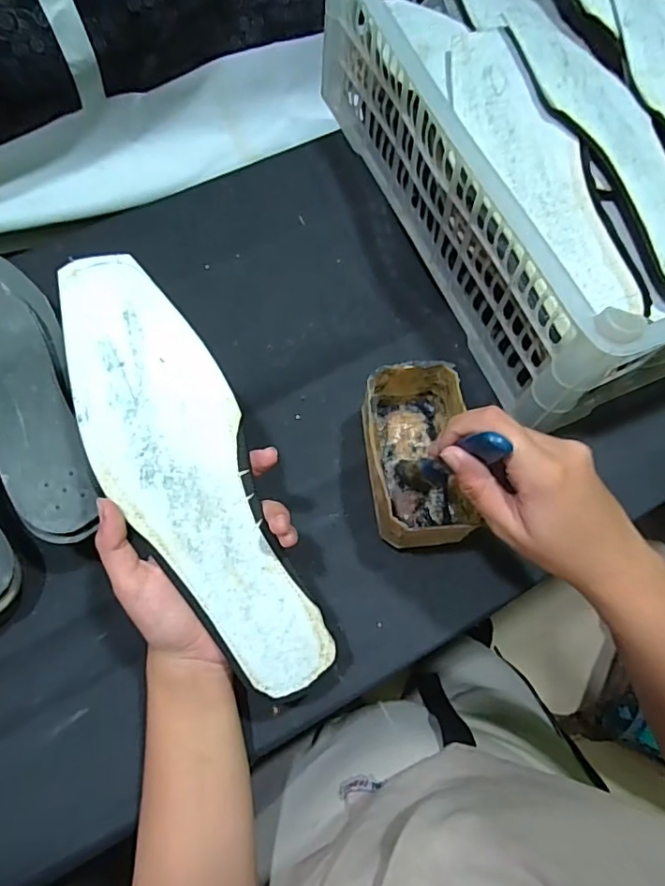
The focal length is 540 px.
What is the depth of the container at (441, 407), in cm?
40.0
